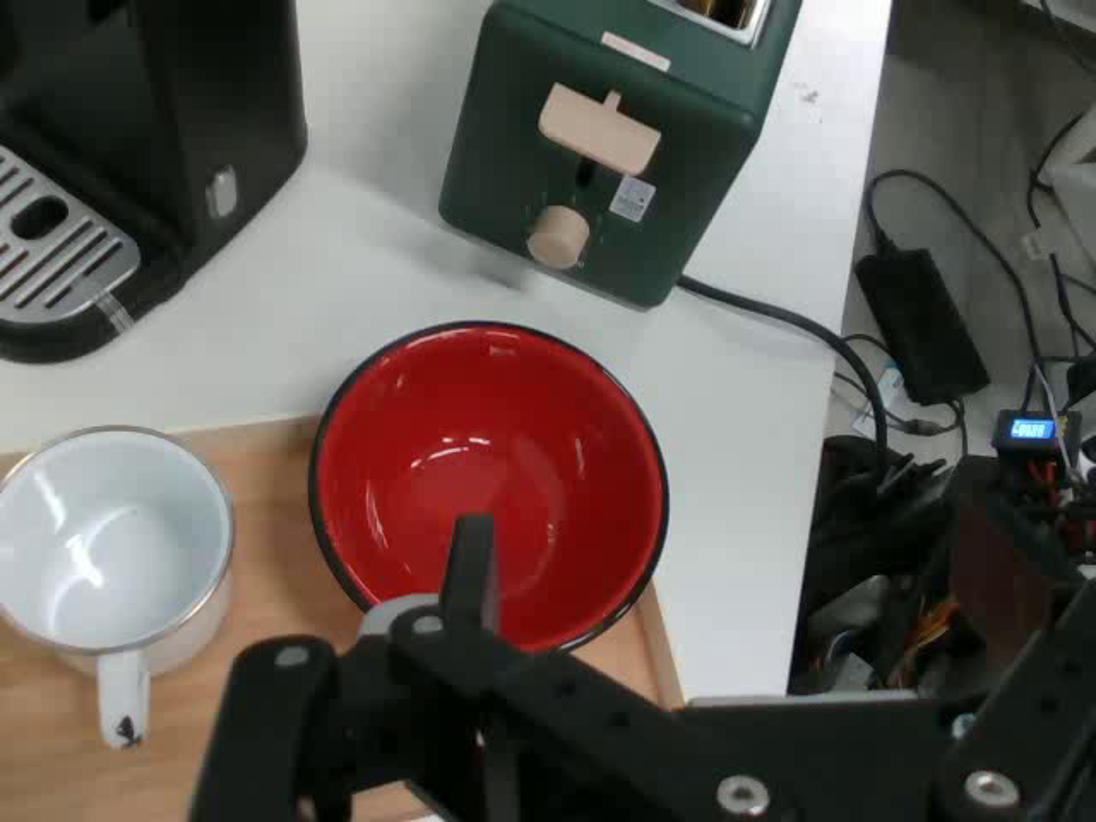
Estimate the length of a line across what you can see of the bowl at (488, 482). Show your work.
Real size ≈ 15.8 cm
Edges: (317, 437), (665, 522)
Size in the image = √((665 − 317)² + (522 − 437)²) = 358 px
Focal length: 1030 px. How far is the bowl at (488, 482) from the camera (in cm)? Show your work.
Depth = focal length × real size ÷ size in the image = 1030 × 15.8 ÷ 358 = 45.5 cm
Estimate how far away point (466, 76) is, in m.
0.620
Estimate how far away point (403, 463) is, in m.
0.491
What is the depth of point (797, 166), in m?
0.646
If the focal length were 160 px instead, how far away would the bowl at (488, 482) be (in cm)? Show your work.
Depth = focal length × real size ÷ size in the image = 160 × 15.8 ÷ 358 = 7.1 cm
